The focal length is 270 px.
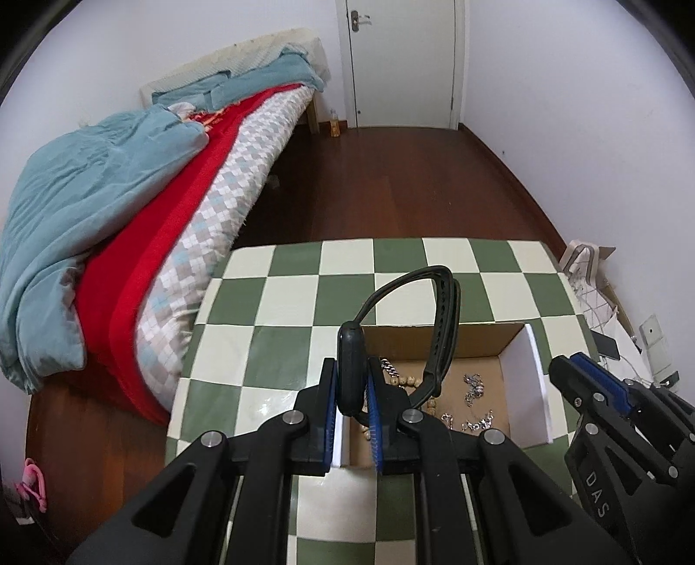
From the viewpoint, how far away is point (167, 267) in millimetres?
362

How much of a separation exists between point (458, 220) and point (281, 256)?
3.157 ft

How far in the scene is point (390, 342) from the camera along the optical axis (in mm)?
247

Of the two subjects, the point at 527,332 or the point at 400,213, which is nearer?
the point at 527,332

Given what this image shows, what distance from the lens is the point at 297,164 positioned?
59.30 inches

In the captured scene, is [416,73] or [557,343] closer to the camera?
[557,343]

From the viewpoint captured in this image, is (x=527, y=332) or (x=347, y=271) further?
(x=347, y=271)

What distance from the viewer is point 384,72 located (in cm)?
146.3

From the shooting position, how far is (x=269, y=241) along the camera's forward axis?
1075 mm

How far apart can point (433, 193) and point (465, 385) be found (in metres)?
1.179

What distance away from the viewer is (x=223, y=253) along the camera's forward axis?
0.460 meters

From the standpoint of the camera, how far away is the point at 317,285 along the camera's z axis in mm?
350

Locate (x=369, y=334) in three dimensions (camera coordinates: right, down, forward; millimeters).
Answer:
(18, 36, 238)

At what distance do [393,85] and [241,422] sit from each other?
2210 mm

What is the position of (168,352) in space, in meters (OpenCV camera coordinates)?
(-0.254, 0.080, 0.305)

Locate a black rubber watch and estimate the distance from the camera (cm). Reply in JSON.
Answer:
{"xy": [352, 370], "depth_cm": 10.2}

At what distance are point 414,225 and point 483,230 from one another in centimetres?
32.0

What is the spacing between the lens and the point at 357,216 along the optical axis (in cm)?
113.5
